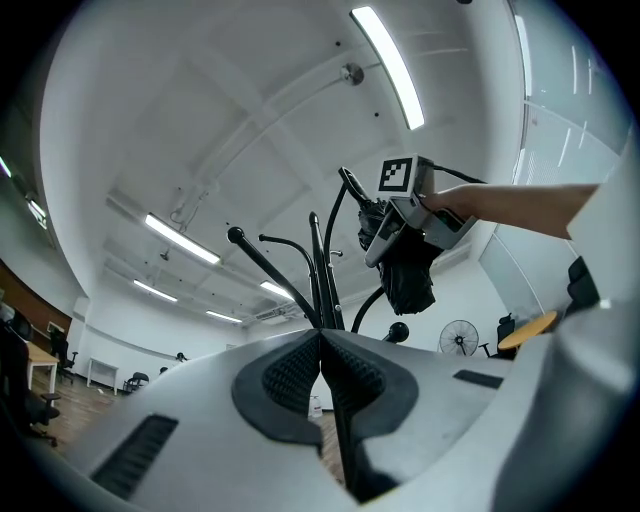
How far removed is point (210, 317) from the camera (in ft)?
16.28

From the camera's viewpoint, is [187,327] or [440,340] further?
[187,327]

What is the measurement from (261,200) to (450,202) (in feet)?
9.33

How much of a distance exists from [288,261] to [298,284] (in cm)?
112.8

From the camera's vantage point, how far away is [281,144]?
191.2 centimetres

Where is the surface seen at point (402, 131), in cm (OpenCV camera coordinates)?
(134.7, -201.2, 184.2)

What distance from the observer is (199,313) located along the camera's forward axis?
4.66 m

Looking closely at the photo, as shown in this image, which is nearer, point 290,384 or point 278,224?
point 290,384

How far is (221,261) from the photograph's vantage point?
3440mm

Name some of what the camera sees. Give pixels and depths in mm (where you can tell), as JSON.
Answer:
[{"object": "umbrella", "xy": [407, 275], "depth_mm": 210}, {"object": "rack", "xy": [317, 281]}]

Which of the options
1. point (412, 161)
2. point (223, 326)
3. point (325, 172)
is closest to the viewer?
point (412, 161)

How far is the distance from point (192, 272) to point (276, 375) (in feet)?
15.48

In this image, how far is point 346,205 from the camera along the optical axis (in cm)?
290.2

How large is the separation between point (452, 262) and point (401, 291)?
4.61 meters

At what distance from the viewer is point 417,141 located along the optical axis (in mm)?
1942

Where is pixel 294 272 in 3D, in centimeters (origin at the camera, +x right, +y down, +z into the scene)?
(-69.4, 47.3, 421.2)

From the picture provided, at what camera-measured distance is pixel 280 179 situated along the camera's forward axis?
2.34m

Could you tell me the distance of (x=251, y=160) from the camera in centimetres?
200.4
